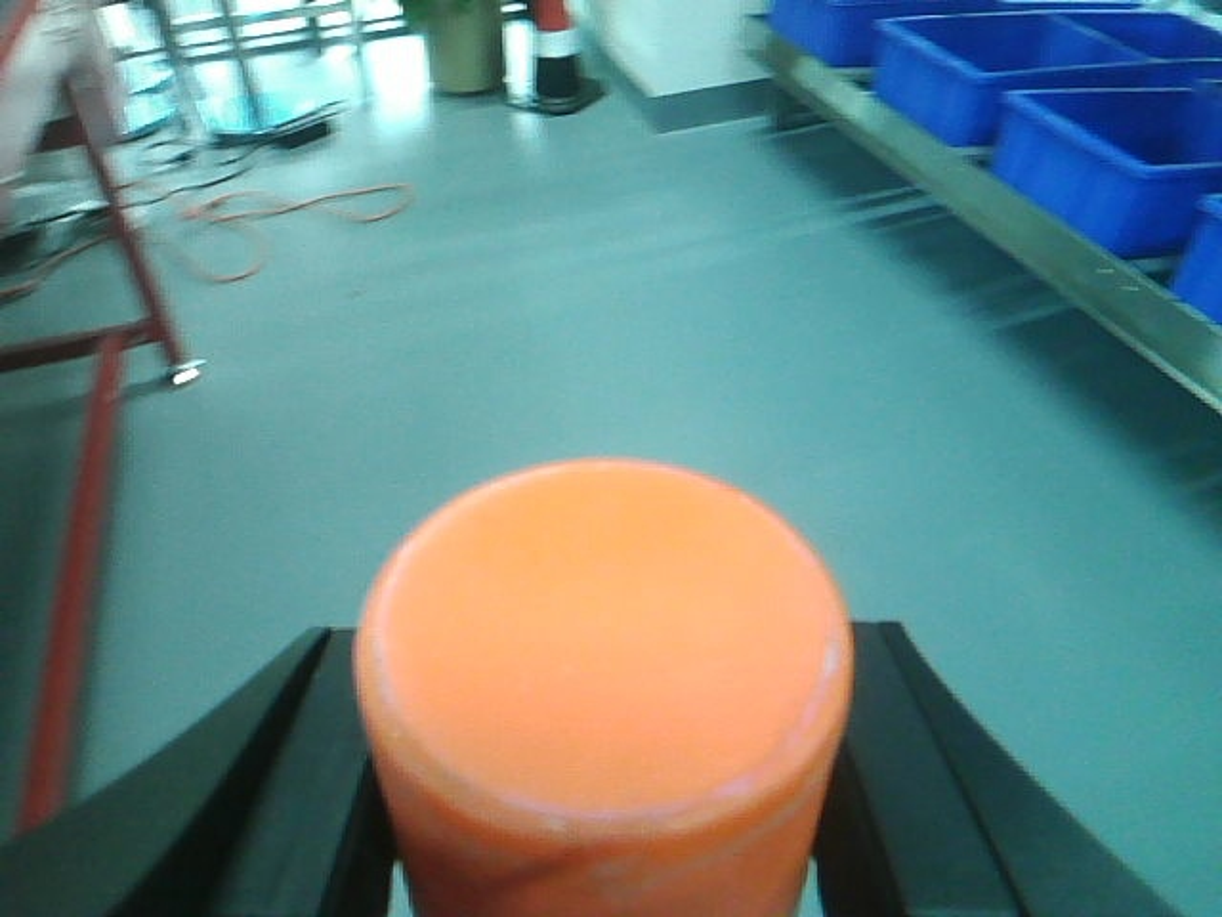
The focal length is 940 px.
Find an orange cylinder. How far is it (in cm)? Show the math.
Location: (600, 629)
Edges: (358, 687), (852, 687)
Size in the image = 852 − 358 = 494 px
Physical size ≈ 4.9 cm
Distance = focal length × physical size / size in the image = 940 × 4.9 / 494 = 9.3 cm
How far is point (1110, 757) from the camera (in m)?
1.247
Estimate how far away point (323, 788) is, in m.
0.100
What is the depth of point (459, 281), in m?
2.112
